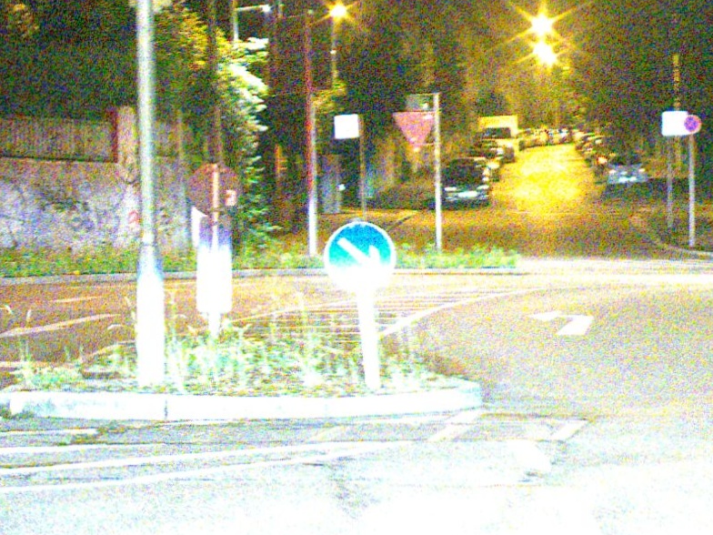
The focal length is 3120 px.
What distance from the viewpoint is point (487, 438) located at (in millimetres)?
16996

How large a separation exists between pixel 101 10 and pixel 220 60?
5427mm

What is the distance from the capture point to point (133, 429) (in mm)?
18025

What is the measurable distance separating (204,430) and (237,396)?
0.55 m

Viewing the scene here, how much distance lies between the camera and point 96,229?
2011 inches

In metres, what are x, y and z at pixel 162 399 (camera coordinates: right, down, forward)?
(-1.15, 0.77, 18.46)

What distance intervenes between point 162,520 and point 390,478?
1.98 meters

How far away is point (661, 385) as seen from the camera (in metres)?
21.0

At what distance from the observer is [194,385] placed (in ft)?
62.3

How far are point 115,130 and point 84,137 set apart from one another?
0.79 m

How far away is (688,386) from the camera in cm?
2121

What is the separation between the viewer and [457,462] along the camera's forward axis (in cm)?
1556

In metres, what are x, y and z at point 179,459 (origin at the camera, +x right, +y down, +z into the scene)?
(-0.91, 0.97, 16.00)

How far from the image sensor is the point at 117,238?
51.4m

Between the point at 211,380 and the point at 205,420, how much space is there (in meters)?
1.12

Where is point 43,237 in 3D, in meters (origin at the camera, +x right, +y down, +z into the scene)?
(-5.02, -0.48, 50.16)

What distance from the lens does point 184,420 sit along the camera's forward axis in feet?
60.4
